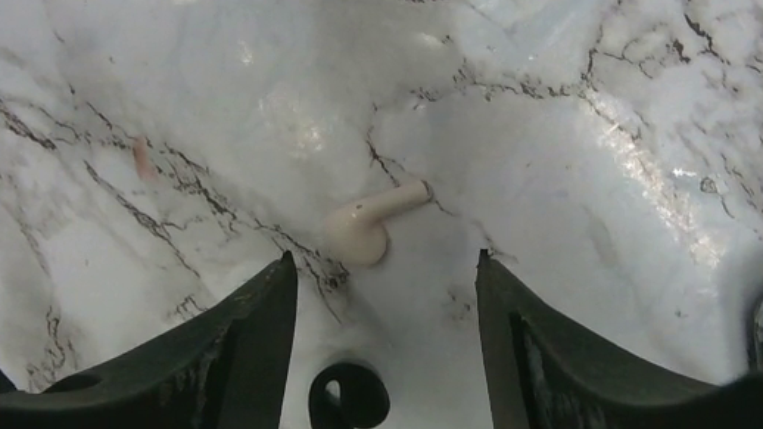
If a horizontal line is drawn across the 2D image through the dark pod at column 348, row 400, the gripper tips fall above it.
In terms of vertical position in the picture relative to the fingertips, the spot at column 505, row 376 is further down.
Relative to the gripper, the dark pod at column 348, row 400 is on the left.
